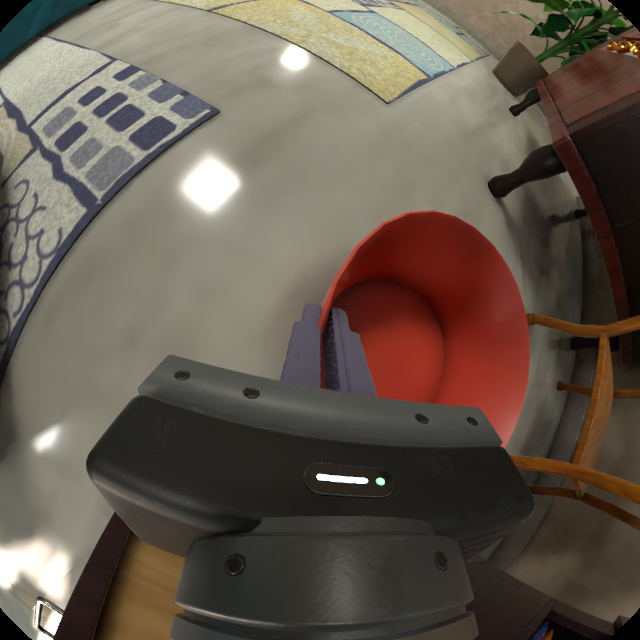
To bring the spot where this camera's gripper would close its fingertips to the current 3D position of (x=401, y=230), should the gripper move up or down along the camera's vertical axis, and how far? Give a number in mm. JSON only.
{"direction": "up", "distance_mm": 74}

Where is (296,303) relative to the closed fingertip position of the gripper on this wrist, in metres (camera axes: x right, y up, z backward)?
(-0.026, 0.018, -0.081)

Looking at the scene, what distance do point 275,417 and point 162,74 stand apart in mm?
493

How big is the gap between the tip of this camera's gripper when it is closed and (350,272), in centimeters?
5.3

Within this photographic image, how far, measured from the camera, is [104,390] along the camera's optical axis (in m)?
0.192

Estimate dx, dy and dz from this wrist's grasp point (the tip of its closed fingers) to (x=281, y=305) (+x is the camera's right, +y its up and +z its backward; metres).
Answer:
(-0.041, 0.016, -0.076)

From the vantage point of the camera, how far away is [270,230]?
0.263 m

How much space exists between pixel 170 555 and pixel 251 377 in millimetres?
185

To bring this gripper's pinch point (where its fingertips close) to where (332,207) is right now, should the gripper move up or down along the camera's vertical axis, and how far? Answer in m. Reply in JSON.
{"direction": "up", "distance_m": 0.135}

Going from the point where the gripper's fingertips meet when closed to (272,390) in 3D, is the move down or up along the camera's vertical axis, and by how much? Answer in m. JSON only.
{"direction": "down", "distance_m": 0.019}

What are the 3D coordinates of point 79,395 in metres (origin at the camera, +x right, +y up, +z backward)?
(-0.251, -0.079, -0.180)

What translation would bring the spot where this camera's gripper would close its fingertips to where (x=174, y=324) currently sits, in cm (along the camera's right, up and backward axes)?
(-14.2, -0.3, -3.8)

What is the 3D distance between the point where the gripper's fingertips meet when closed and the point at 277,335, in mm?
86

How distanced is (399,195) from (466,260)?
148mm

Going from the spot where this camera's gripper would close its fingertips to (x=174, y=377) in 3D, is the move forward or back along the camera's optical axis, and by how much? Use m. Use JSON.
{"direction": "back", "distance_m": 0.123}

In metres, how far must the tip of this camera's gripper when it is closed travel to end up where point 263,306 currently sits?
0.092

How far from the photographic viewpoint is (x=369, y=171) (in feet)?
1.028

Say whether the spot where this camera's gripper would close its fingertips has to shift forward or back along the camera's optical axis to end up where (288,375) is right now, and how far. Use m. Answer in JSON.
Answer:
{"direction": "back", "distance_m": 0.090}

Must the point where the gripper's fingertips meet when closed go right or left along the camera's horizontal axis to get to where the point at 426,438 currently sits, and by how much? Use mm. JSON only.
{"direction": "right", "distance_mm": 28}

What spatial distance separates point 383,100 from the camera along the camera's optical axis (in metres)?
0.341
